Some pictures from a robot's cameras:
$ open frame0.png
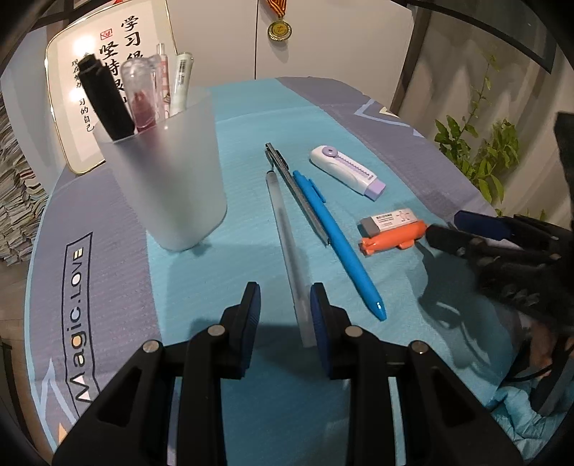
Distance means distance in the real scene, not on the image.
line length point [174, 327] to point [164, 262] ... 0.049 meters
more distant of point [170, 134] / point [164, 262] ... point [164, 262]
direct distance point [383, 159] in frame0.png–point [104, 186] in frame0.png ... 0.326 meters
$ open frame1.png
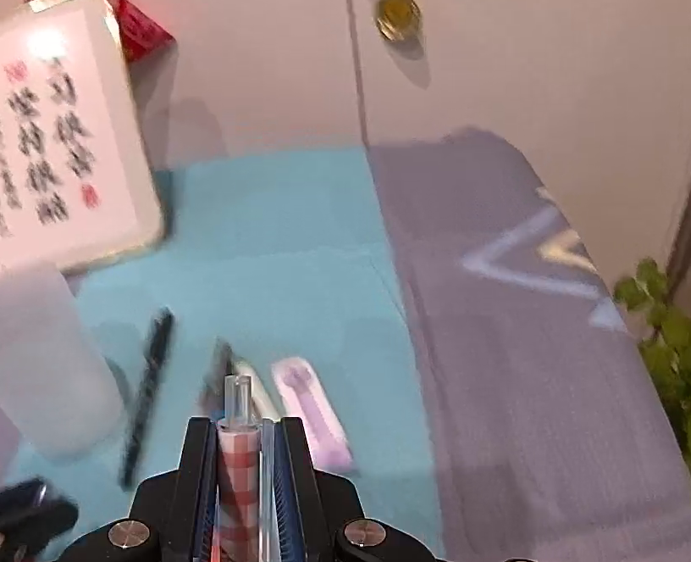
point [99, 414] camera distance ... 0.268 meters
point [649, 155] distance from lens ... 0.690 meters
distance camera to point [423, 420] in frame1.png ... 0.285 meters
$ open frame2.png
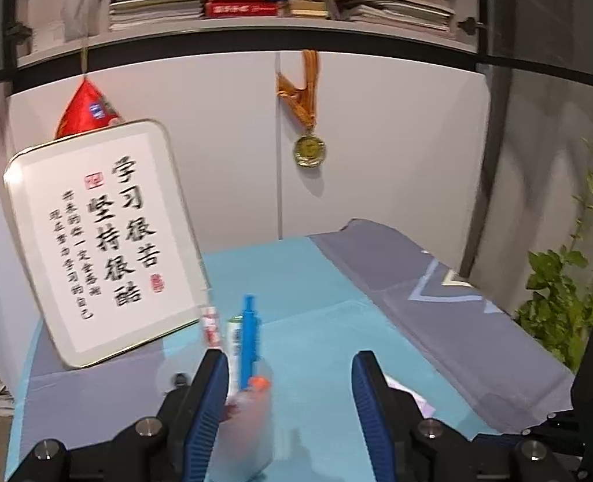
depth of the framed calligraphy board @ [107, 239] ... 0.340 meters
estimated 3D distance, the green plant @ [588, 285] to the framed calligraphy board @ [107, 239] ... 0.862 meters
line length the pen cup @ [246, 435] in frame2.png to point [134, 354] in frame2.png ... 0.202 meters
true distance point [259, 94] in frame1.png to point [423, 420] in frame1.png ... 0.526 meters
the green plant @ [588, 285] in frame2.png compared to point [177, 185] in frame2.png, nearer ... point [177, 185] in frame2.png
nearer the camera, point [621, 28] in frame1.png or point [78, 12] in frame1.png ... point [78, 12] in frame1.png
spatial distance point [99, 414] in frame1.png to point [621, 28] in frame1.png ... 0.732 meters
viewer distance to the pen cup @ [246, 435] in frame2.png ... 0.200 meters
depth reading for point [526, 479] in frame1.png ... 0.250 meters
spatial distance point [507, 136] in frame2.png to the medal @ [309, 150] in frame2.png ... 0.566 meters
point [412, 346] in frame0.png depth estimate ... 0.064 meters
